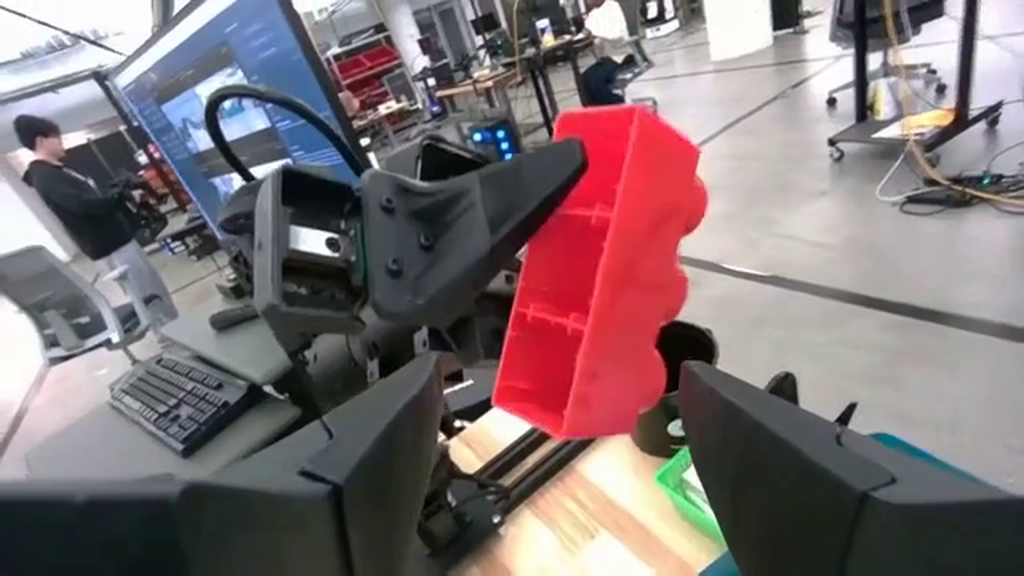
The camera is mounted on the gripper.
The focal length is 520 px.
Q1. How long would the red brick at 600,272 be if I held it up to a ruler in cm? A rough figure will do. Number only.
A1. 10

Q2. Quick one: depth of the red brick at 600,272 in cm? A rough figure will do. Number only.
A2. 15

